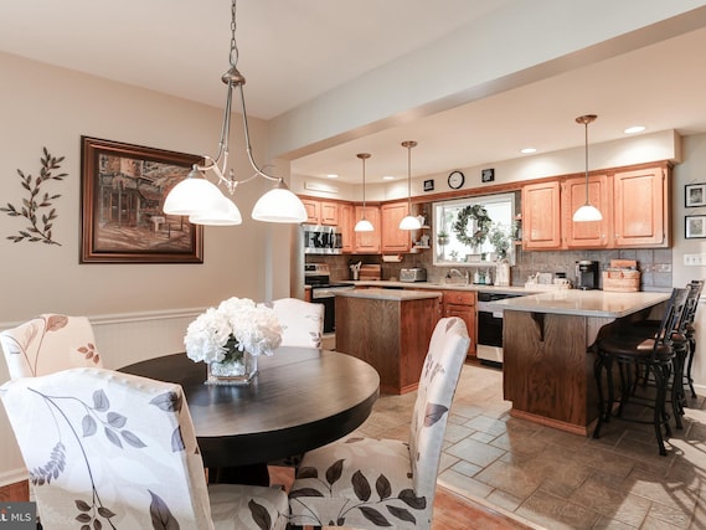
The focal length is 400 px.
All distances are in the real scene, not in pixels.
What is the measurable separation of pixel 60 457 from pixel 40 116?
8.09 ft

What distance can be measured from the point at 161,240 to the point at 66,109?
3.29 feet

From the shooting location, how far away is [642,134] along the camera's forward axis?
399 centimetres

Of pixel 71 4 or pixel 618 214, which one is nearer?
pixel 71 4

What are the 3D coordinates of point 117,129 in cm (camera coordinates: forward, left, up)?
(275, 163, 94)

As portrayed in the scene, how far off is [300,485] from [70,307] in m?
2.09

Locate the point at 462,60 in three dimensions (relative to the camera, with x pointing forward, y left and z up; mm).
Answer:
(2157, -584, 1097)

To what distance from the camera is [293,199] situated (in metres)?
1.83

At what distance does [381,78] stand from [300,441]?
2243 millimetres

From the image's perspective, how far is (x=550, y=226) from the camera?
4658 millimetres

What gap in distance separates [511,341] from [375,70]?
2.29 m

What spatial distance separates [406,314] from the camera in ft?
12.2

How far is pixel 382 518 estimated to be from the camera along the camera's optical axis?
4.32ft

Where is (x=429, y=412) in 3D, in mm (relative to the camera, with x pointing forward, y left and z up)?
(1325, -253, -487)

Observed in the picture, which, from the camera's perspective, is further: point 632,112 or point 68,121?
point 632,112

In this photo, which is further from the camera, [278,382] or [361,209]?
[361,209]

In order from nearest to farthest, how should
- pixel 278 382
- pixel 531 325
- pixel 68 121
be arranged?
pixel 278 382, pixel 68 121, pixel 531 325

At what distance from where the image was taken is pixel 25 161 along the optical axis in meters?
2.40

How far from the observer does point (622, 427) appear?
2.99 metres

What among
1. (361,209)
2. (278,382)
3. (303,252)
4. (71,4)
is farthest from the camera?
(361,209)

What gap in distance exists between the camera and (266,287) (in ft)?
11.6

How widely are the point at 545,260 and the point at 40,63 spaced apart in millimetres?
5112

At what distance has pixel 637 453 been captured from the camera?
258cm
